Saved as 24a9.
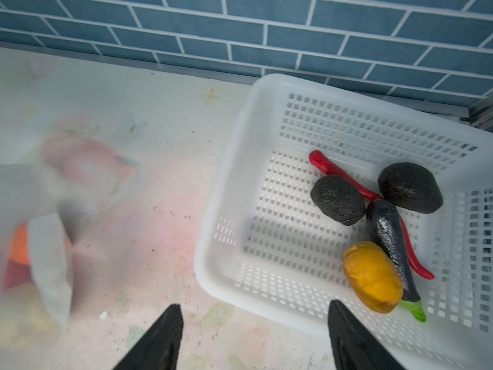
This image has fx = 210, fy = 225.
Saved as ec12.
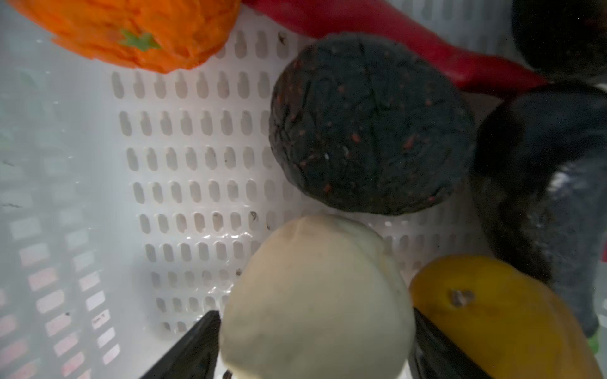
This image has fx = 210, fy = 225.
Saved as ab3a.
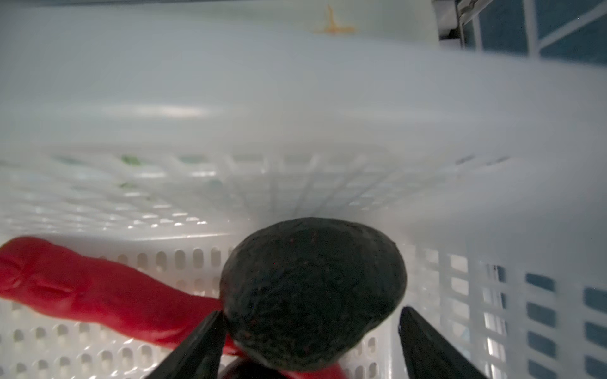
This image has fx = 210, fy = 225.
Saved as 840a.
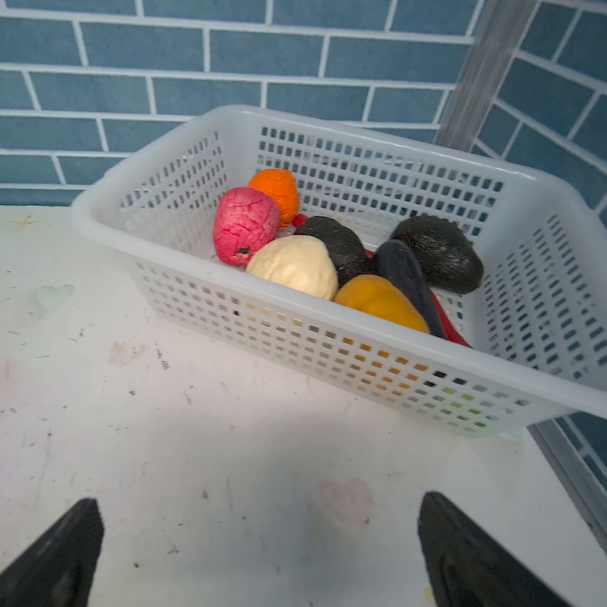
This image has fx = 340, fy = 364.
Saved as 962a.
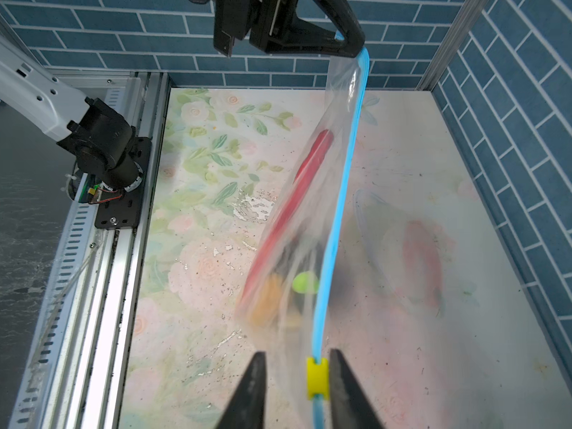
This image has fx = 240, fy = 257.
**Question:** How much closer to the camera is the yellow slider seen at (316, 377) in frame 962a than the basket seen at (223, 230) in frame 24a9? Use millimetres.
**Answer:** 181

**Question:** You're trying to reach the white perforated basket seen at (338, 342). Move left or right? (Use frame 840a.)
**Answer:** right

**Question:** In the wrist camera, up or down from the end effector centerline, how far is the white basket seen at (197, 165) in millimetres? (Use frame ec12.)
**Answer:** 52 up

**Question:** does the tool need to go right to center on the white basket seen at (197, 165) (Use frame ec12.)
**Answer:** no

